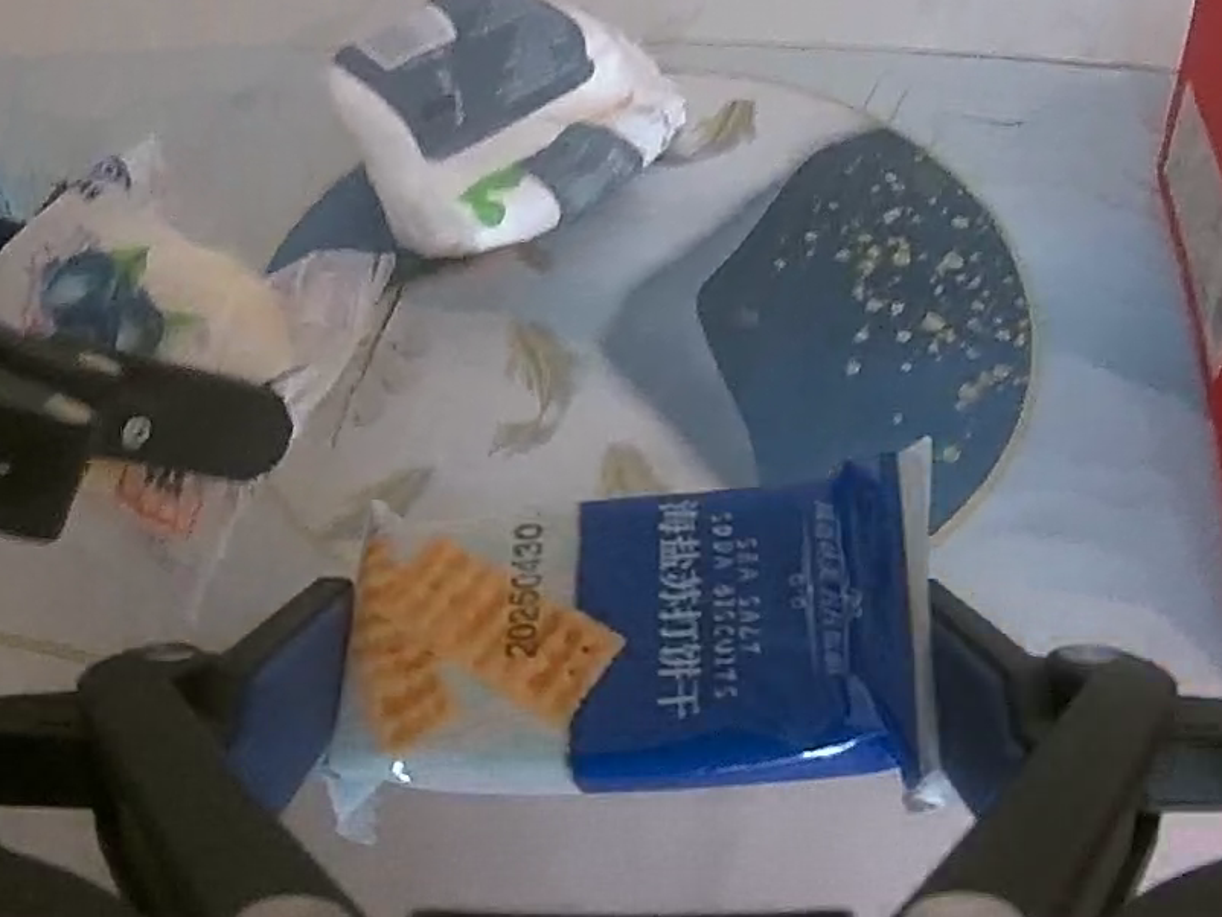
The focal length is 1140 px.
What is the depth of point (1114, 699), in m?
0.083
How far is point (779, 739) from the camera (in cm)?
11.4
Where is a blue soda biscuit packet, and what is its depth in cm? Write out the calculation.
Pixel: (721, 637)
Edge pixels: (347, 662), (926, 619)
Size in the image = √((926 - 347)² + (662 - 619)²) = 581 px
True size ≈ 6.6 cm
Depth = focal length · true size / size in the image = 1140 · 6.6 / 581 = 13.0 cm
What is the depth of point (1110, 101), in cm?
41.2
